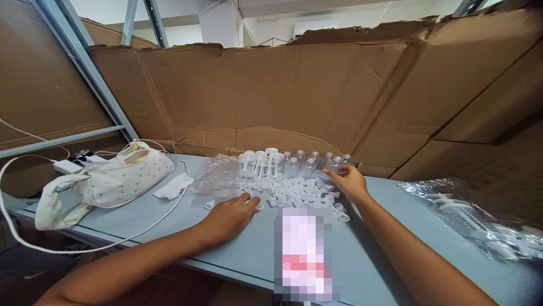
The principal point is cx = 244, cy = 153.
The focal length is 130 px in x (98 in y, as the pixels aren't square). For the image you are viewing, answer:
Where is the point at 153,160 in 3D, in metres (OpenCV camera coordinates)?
(-0.263, 0.028, 0.386)

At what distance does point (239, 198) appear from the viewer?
266 millimetres

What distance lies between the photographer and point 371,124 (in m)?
0.385

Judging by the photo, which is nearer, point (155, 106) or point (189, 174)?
point (189, 174)

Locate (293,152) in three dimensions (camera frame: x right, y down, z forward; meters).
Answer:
(0.182, -0.003, 0.497)

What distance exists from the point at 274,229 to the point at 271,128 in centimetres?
39.1

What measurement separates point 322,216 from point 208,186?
0.296 metres

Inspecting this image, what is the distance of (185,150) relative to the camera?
618mm

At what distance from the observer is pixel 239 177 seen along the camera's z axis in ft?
1.464

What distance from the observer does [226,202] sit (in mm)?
258

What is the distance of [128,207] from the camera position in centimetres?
34.5

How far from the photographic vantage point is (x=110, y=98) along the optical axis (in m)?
0.493

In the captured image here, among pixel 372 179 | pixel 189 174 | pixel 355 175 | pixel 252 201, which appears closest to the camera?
pixel 252 201

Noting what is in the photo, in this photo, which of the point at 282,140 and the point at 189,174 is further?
the point at 282,140

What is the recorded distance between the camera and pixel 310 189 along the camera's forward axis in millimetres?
387

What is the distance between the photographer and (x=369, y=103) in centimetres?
35.6

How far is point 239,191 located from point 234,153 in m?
0.233

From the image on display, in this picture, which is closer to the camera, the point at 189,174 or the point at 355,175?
the point at 355,175

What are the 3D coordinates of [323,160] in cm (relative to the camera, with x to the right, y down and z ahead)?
(27.6, 3.3, 46.9)

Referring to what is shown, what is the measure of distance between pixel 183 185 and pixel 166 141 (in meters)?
0.346

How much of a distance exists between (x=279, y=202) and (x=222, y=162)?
10.51 inches

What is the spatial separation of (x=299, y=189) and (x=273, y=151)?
0.610ft

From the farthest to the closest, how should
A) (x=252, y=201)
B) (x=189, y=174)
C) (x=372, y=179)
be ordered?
(x=372, y=179) > (x=189, y=174) > (x=252, y=201)
